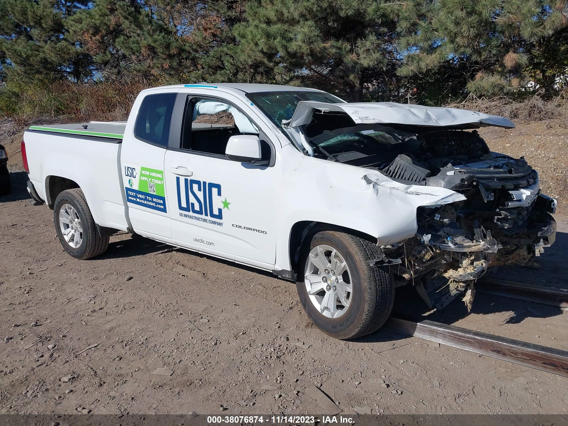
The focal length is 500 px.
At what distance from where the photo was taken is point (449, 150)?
4.64 m

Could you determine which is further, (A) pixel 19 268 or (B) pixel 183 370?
(A) pixel 19 268

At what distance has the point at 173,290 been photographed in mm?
5227

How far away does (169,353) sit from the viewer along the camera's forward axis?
13.0ft

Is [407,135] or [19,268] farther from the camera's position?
[19,268]

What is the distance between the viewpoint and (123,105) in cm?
1681

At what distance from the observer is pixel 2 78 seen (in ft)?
71.1

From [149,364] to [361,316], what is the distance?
1667 mm

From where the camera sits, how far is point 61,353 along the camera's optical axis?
157 inches

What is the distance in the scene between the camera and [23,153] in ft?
21.9

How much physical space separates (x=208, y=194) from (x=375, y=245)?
5.59 feet

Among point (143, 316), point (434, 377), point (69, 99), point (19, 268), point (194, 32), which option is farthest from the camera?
point (69, 99)

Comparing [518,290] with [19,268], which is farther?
[19,268]

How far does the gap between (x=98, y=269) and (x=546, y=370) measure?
4733 mm

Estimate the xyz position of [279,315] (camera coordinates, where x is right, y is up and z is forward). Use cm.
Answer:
(-4, -95, 460)

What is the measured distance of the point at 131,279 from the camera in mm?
5578

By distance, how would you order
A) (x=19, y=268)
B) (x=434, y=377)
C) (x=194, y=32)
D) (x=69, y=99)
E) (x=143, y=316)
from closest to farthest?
1. (x=434, y=377)
2. (x=143, y=316)
3. (x=19, y=268)
4. (x=194, y=32)
5. (x=69, y=99)

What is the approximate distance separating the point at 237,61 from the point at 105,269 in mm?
7413

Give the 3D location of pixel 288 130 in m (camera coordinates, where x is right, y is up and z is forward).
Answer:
(0.04, 0.71, 4.29)

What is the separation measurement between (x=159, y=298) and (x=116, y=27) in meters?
13.0

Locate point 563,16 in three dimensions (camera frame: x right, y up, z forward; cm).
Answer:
(470, 331, 834)

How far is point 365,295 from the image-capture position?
3.74 metres

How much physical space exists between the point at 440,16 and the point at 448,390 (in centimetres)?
758
